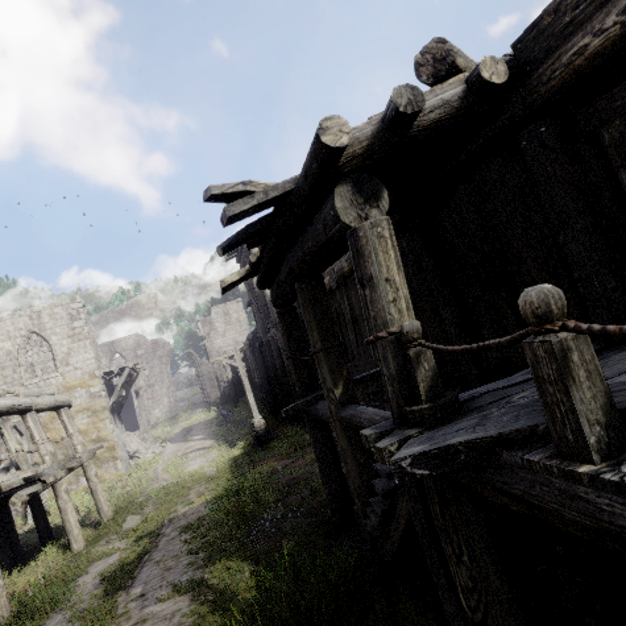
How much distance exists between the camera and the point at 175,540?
387 inches

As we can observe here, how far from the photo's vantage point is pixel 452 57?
4451mm

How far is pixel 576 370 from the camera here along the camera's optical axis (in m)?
2.01

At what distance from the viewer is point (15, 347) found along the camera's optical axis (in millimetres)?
23654

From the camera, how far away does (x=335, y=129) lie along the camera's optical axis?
3.54 metres

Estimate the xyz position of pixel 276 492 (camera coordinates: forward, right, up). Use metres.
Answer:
(11.06, -1.01, -4.59)

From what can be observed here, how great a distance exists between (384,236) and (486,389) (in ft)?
5.24

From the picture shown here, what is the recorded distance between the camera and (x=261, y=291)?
24.2 meters

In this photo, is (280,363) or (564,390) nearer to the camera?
(564,390)

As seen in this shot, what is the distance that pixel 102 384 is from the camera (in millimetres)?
25149

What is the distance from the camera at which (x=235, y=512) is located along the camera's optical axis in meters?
10.6

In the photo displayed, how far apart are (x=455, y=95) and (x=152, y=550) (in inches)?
423

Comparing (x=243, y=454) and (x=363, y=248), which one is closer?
(x=363, y=248)

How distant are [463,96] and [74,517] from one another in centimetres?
1523

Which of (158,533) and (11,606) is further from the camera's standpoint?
(158,533)

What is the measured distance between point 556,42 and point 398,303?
2.85m

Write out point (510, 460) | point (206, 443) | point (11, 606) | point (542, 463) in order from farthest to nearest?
point (206, 443) → point (11, 606) → point (510, 460) → point (542, 463)

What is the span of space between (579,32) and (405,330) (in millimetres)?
2997

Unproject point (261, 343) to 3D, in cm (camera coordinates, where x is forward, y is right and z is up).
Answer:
(2724, -344, -191)

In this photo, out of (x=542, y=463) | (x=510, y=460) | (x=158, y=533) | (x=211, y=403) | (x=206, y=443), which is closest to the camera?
(x=542, y=463)

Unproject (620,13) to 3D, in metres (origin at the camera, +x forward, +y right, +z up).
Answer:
(3.39, 2.33, 2.31)

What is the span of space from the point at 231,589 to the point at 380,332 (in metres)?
5.14

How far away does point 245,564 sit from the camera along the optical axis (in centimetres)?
745
